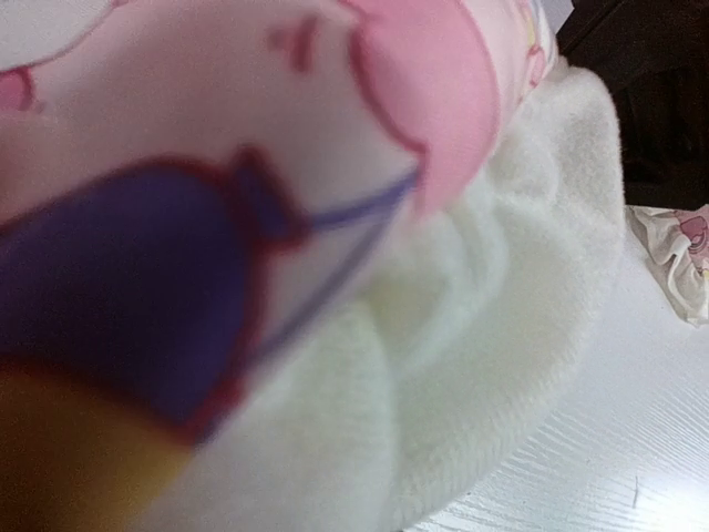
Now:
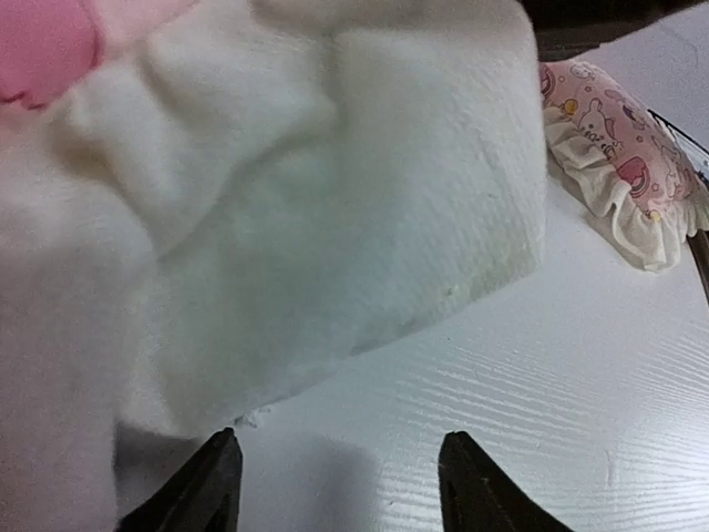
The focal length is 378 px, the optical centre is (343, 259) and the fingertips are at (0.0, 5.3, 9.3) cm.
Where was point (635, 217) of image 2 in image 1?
[688, 271]
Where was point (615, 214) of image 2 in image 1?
[673, 266]
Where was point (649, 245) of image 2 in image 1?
[696, 300]
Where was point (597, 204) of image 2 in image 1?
[658, 252]
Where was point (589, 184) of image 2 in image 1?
[655, 232]
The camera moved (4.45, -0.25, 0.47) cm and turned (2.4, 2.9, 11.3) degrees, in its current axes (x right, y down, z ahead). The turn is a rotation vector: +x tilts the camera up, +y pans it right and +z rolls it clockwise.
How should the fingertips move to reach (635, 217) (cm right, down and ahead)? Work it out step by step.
Same point in image 1: (688, 271)
Lens distortion: too large to triangulate
Estimated depth ≈ 22.1 cm
Right of the camera ≈ 21.6 cm
Down from the camera ≈ -3.1 cm
From the fingertips = (right, down, depth) − fingertips = (21.6, -3.1, 22.1) − (0.0, 5.3, 9.3) = (21.6, -8.4, 12.8) cm
If I closed now, would that point be between the fingertips? no
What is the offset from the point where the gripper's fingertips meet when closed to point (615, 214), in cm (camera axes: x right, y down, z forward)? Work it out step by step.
Same point in image 1: (673, 266)
Lens distortion: too large to triangulate
Estimated depth ≈ 22.3 cm
Right of the camera ≈ 19.6 cm
Down from the camera ≈ -3.2 cm
From the fingertips = (right, down, depth) − fingertips = (19.6, -3.2, 22.3) − (0.0, 5.3, 9.3) = (19.6, -8.5, 13.0) cm
If I closed now, would that point be between the fingertips? no
